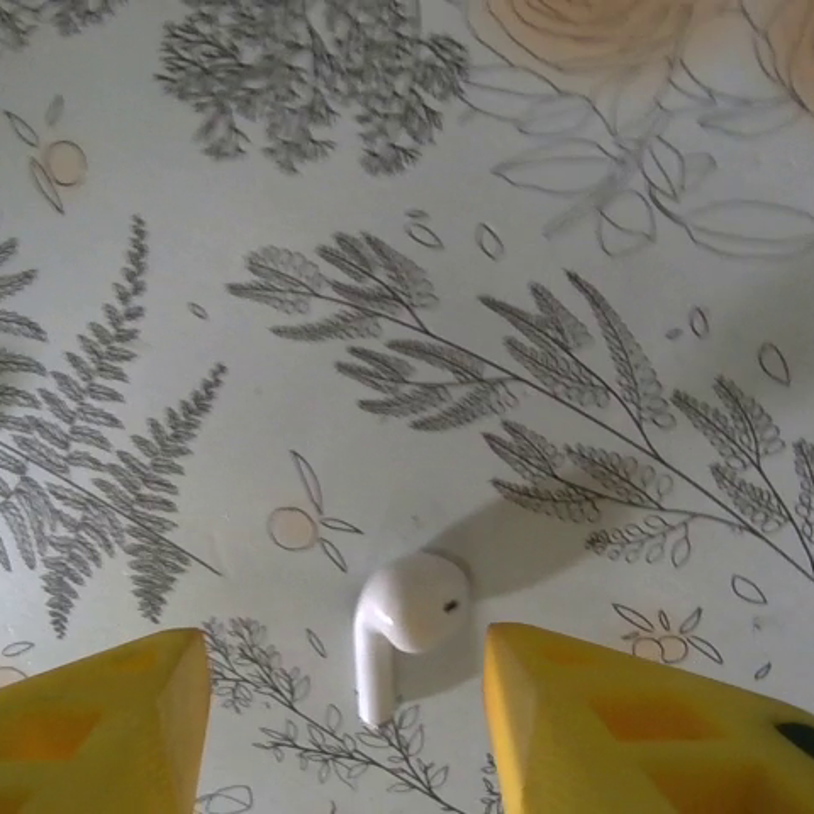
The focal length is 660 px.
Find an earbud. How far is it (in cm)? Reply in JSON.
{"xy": [404, 616], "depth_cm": 10.9}
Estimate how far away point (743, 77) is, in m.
0.096
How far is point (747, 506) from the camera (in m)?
0.105
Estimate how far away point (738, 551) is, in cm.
10.7
